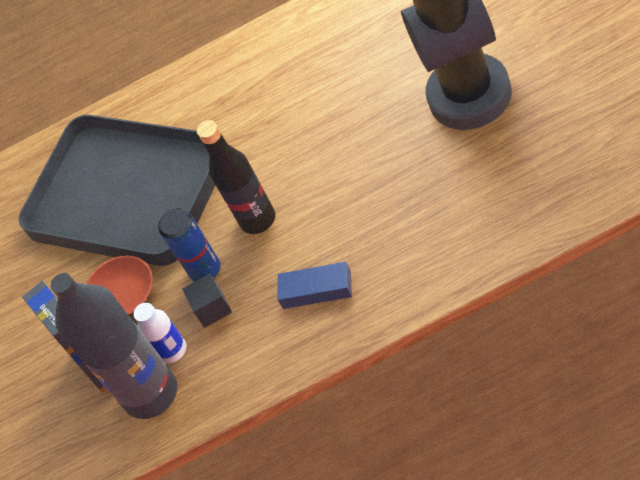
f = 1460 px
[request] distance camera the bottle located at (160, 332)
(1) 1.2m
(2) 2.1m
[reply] 2
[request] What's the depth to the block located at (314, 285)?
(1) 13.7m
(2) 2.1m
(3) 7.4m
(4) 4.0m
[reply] 2
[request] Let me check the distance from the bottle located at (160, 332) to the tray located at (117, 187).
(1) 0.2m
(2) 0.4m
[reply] 2
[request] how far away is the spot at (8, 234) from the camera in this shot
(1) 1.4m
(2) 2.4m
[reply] 2
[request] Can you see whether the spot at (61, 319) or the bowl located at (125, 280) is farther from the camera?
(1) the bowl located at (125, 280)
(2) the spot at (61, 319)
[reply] 1
